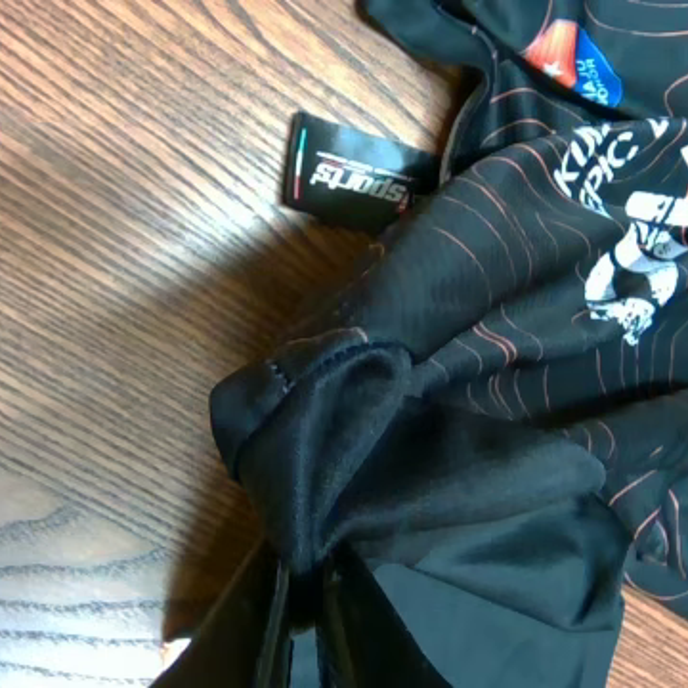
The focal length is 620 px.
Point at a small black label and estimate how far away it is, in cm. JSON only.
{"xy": [360, 174], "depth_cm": 19.7}
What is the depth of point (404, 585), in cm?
20.3
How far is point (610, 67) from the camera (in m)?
0.208
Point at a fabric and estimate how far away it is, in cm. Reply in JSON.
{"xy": [589, 400], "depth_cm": 21.9}
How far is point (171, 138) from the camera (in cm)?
18.1
